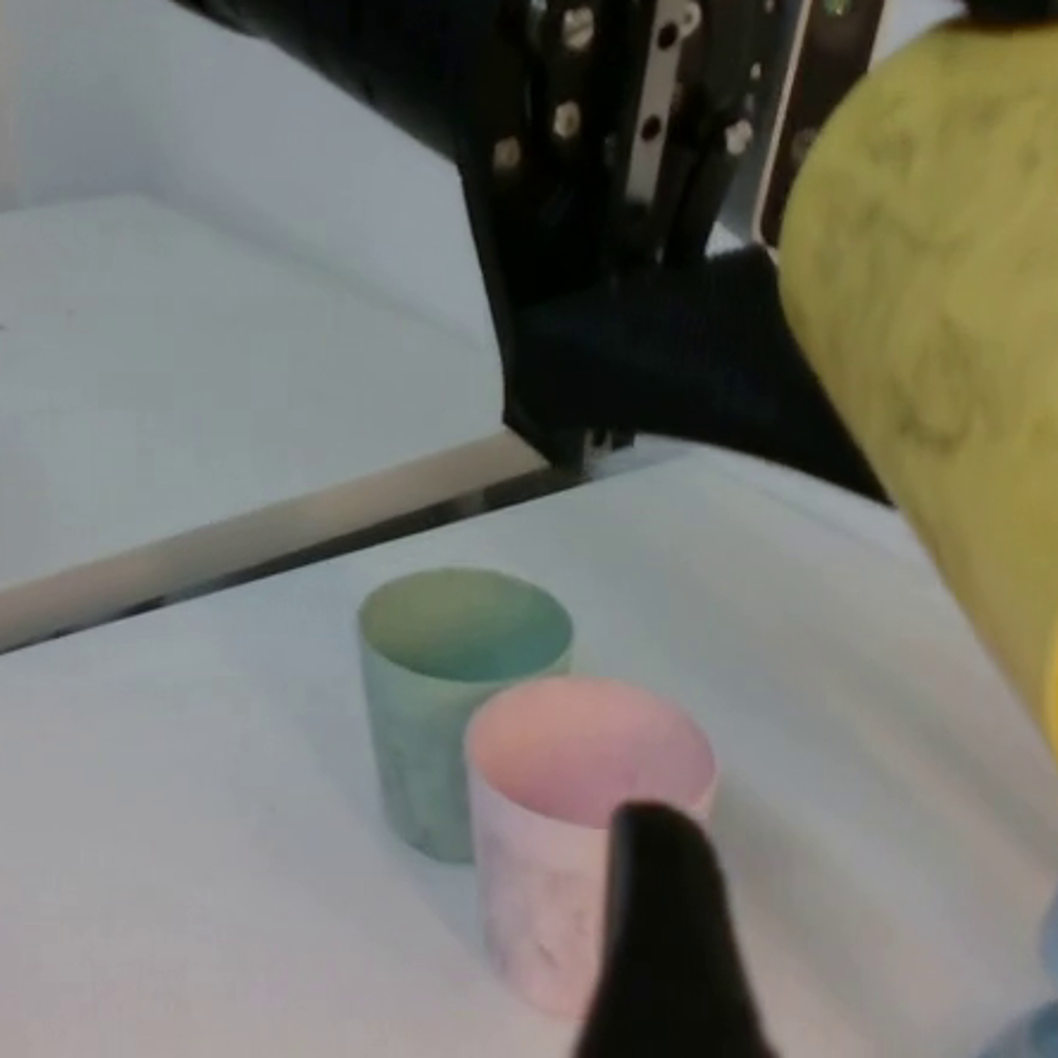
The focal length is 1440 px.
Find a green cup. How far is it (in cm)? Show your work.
Location: (446, 635)
Edges: (384, 795), (498, 572)
Apparent size = √((498 − 384)² + (795 − 572)²) = 250 px
True size ≈ 9.2 cm
Distance from the camera = focal length × true size ÷ apparent size = 1440 × 9.2 ÷ 250 = 53.0 cm
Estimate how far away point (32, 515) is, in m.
0.787
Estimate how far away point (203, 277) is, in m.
1.129
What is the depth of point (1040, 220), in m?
0.152
